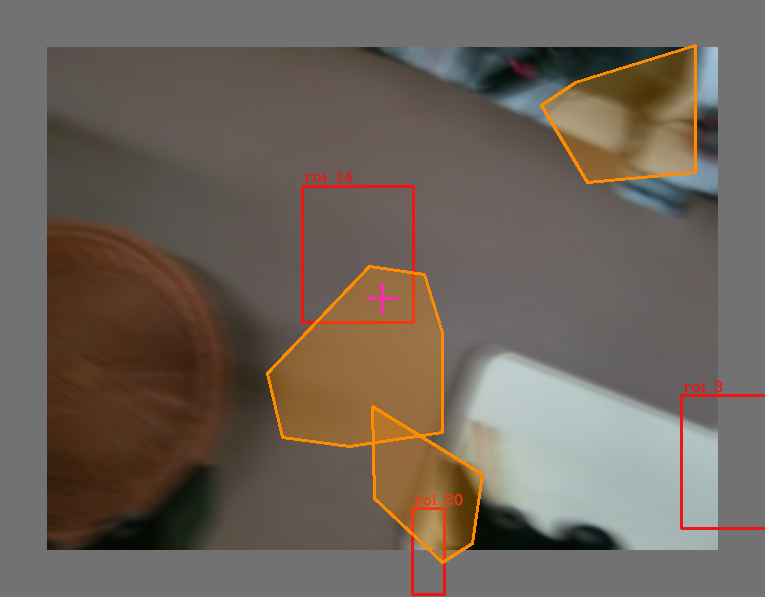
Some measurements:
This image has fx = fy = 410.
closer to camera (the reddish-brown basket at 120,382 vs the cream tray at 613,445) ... reddish-brown basket
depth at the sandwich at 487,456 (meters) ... 0.453
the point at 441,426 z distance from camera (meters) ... 0.454
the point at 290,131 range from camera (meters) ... 0.461
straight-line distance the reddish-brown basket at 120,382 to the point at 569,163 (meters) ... 0.559
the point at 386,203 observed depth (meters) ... 0.466
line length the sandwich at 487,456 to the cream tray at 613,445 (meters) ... 0.152
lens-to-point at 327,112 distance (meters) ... 0.468
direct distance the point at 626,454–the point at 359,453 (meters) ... 0.310
